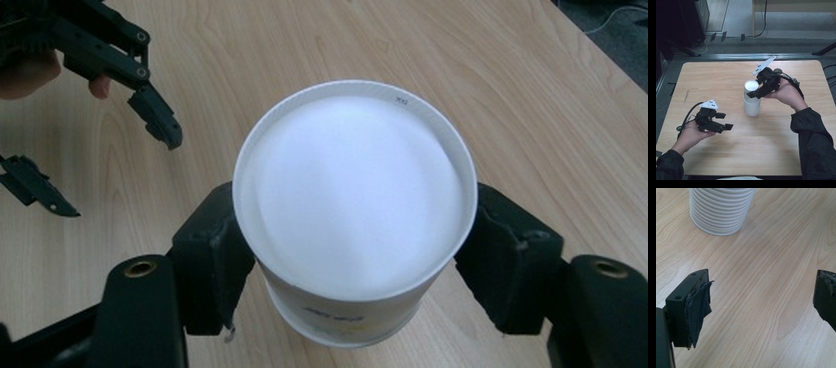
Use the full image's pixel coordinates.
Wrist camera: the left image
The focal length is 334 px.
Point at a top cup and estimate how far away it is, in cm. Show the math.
Pixel: (352, 201)
Edge pixels: (248, 137), (438, 270)
Size in pixels = √((438 - 248)² + (270 - 137)²) = 232 px
True size ≈ 5.4 cm
Distance = focal length × true size / size in pixels = 334 × 5.4 / 232 = 7.8 cm
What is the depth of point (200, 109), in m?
0.315
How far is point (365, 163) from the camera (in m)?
0.083
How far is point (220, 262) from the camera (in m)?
0.069
